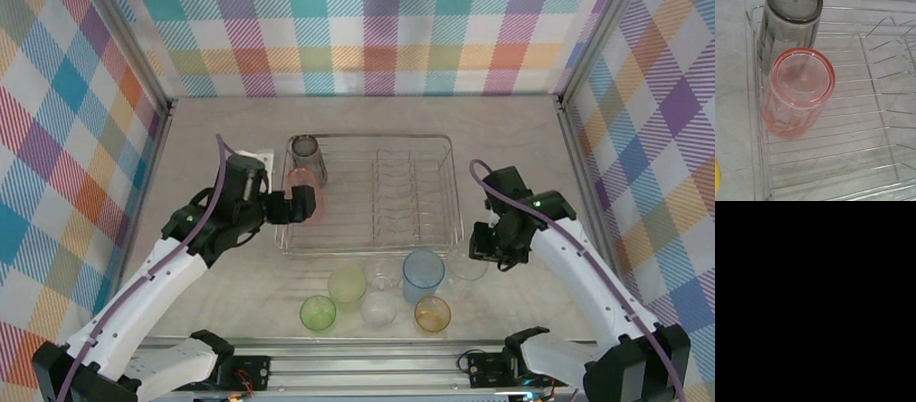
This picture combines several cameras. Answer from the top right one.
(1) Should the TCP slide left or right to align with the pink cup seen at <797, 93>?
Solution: left
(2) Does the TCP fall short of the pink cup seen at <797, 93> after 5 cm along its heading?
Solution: yes
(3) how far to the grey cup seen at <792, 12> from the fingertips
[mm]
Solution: about 159 mm
